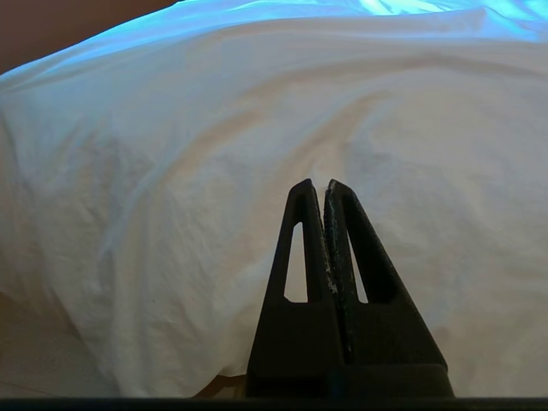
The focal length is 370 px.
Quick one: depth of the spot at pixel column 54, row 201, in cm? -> approx. 44.0 centimeters
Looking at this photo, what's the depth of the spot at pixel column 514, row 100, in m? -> approx. 0.357 meters
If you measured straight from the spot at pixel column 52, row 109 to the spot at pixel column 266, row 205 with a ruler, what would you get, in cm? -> approx. 33.0 centimeters
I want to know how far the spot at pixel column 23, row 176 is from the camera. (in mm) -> approx. 460 millimeters
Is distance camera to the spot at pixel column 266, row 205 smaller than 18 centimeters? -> nope
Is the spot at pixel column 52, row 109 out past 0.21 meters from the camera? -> yep
